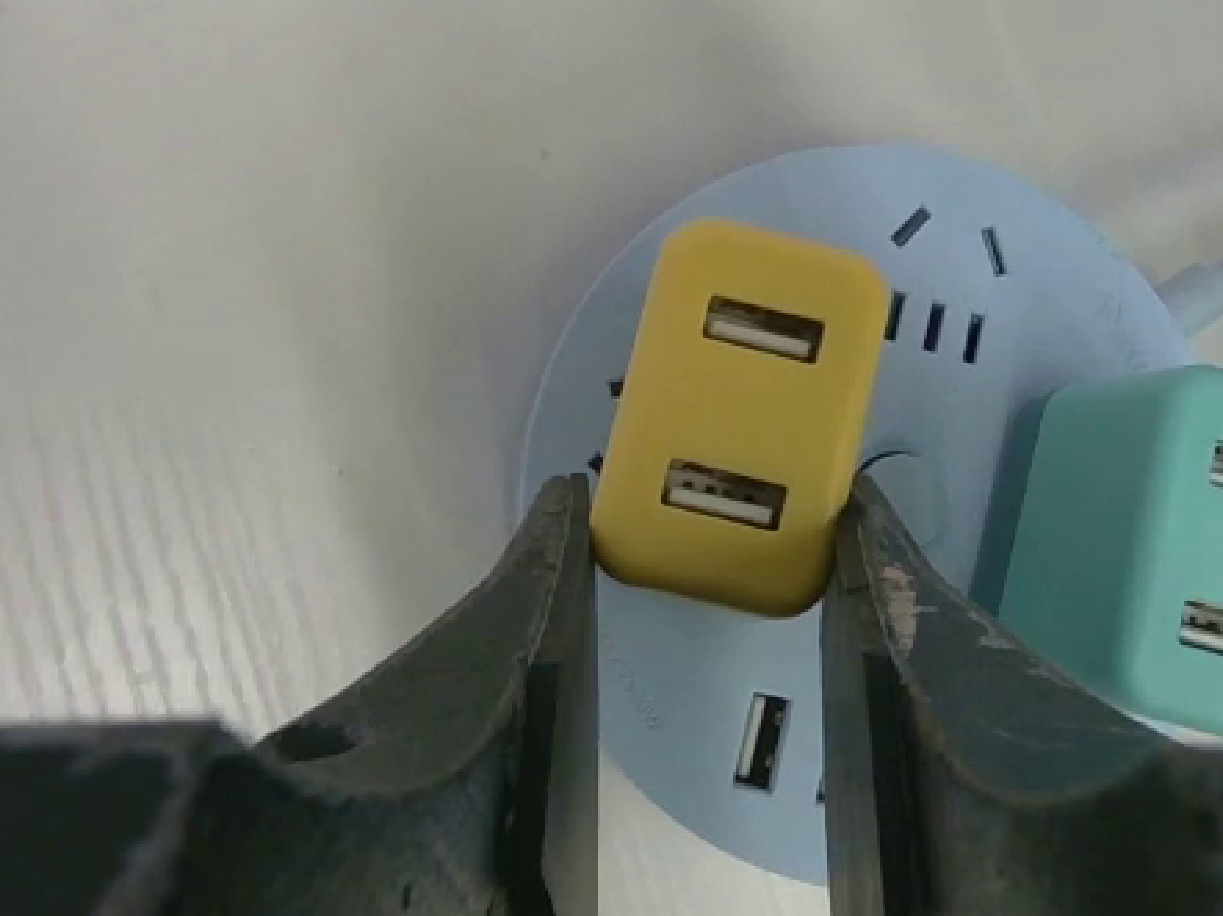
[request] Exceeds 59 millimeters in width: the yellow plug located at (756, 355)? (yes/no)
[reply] No
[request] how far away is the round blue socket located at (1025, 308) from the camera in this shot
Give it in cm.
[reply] 18.0 centimeters
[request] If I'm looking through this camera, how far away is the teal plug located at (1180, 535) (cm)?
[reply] 13.1 centimeters
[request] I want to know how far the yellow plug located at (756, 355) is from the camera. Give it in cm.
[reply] 12.3 centimeters
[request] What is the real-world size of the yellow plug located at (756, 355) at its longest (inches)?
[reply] 1.5 inches
